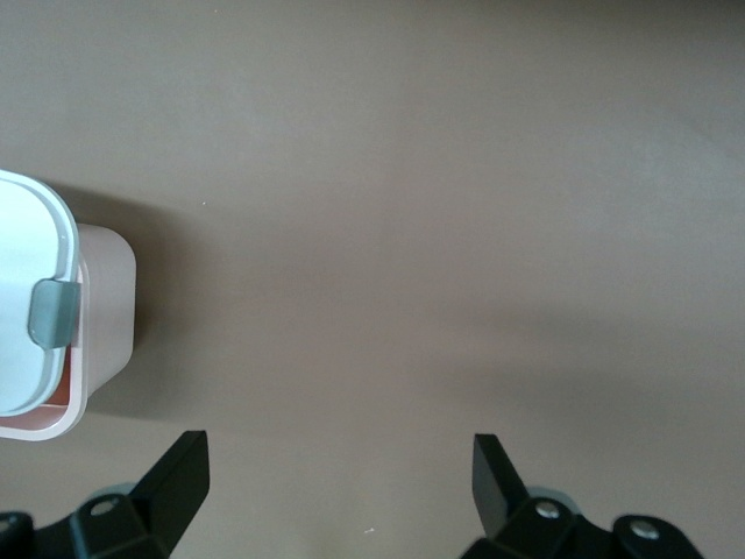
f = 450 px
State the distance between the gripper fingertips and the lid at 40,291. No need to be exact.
38 centimetres away.

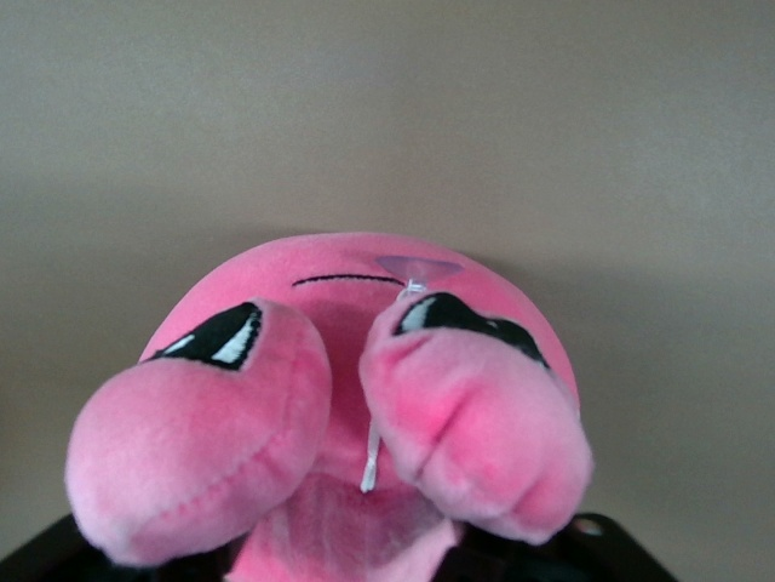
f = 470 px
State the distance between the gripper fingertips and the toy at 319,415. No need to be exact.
6 centimetres away.

